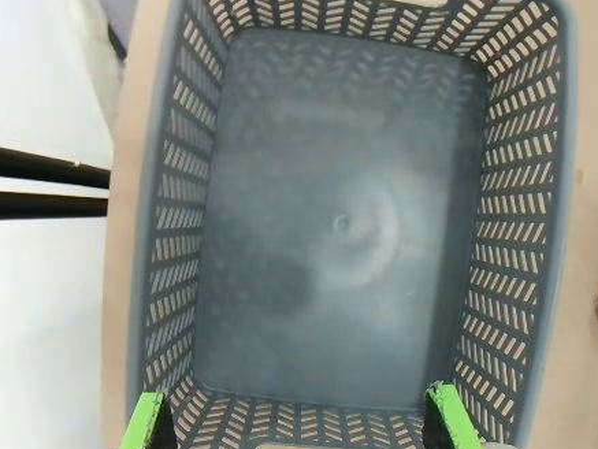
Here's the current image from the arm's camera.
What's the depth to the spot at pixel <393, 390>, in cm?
36.8 cm
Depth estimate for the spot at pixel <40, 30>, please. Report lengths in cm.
98.9 cm
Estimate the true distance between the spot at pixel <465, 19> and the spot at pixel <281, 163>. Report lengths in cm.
16.6 cm
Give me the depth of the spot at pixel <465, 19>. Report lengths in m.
0.298 m
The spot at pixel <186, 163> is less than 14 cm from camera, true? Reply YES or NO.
NO
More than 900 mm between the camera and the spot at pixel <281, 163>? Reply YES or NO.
NO
